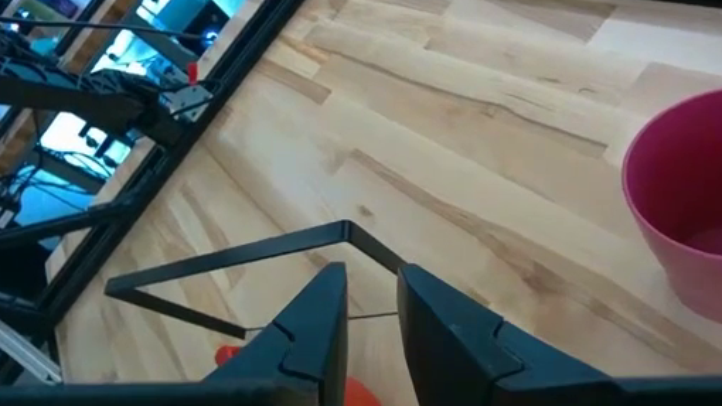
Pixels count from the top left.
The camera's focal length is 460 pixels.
- the point at x=194, y=313–the point at x=603, y=171 distance (centimetres): 32.7
- distance camera to the point at x=225, y=306 (centimetres): 50.2
- distance camera to the pink cup at x=717, y=191 (centimetres): 25.5
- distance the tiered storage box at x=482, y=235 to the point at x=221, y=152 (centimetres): Not in view
